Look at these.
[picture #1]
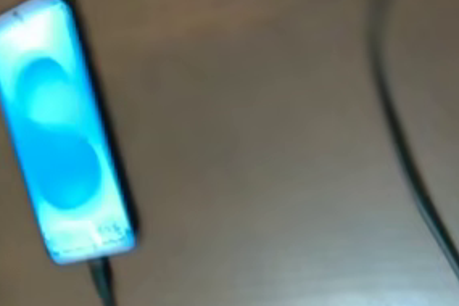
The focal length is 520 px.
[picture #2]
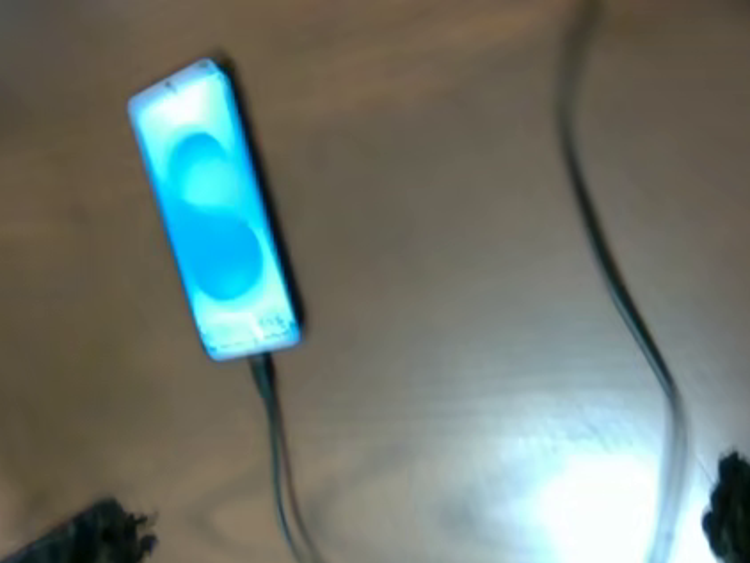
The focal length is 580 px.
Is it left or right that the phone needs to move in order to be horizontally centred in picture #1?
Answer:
Right.
